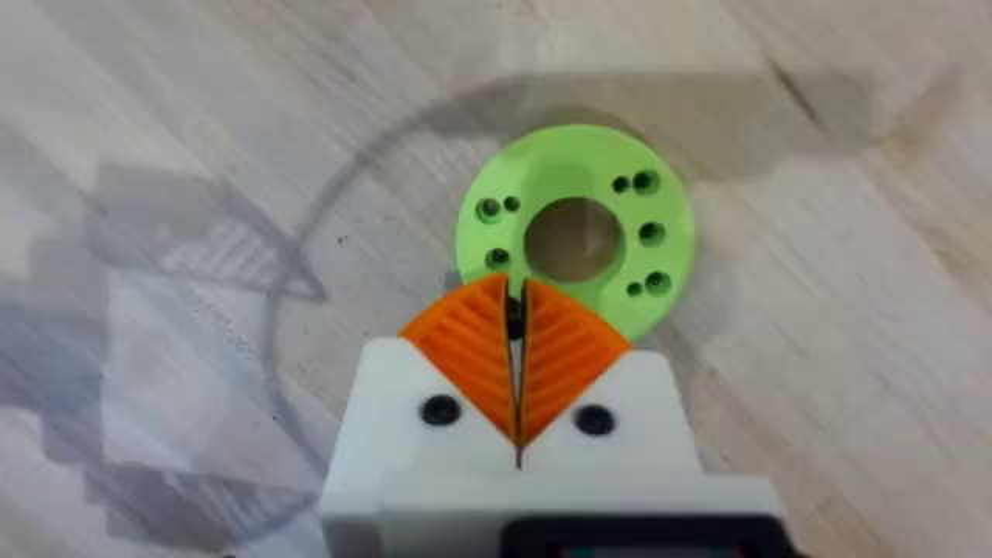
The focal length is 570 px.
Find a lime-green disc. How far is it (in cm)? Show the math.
Pixel: (569, 161)
Endpoints: (473, 182), (691, 258)
Span in the image = sqrt((691 - 473)**2 + (258 - 182)**2) = 231 px
Real span ~ 8.7 cm
Distance from the camera = focal length * real span / span in the image = 570 * 8.7 / 231 = 21.5 cm
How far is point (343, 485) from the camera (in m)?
0.12
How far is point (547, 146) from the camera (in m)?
0.20
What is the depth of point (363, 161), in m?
0.23
